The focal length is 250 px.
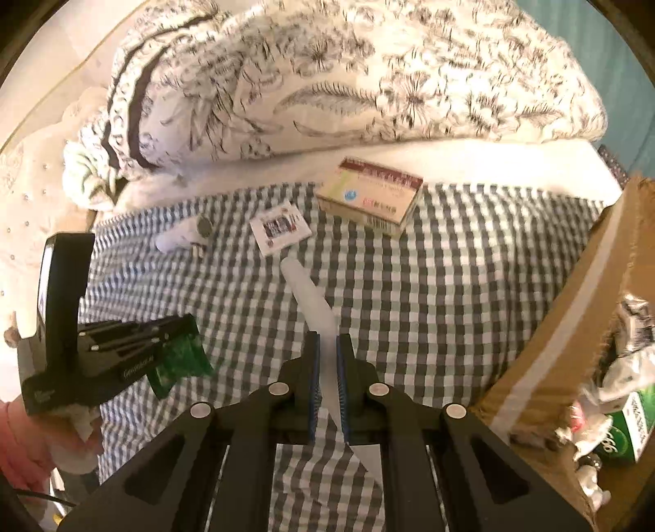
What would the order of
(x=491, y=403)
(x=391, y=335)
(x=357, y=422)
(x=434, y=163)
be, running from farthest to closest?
(x=434, y=163)
(x=391, y=335)
(x=491, y=403)
(x=357, y=422)

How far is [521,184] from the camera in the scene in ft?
0.81

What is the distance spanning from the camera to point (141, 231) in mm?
353

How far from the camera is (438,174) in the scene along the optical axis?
0.28m

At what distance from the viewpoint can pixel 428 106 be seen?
0.851 ft

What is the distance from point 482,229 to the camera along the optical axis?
23.3 cm

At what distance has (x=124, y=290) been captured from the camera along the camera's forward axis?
0.31 meters

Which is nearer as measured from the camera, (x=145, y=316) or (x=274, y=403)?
(x=274, y=403)

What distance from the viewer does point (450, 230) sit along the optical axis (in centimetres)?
24.5

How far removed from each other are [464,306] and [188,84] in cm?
45.7

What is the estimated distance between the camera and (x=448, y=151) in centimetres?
29.4

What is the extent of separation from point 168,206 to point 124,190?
10.78 inches

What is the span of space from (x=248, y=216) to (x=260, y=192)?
4.3 cm

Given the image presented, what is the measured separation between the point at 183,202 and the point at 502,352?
0.47 metres

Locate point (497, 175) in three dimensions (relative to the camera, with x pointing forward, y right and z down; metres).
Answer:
(0.262, 0.229, -0.134)

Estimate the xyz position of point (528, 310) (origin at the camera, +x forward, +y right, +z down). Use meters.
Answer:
(0.189, 0.201, 0.036)

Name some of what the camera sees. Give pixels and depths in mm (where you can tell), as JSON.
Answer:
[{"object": "cardboard box", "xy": [573, 311]}, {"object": "pink sleeve", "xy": [20, 452]}, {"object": "long white plastic strip", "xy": [311, 295]}, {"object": "floral pillow", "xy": [348, 78], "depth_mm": 250}]
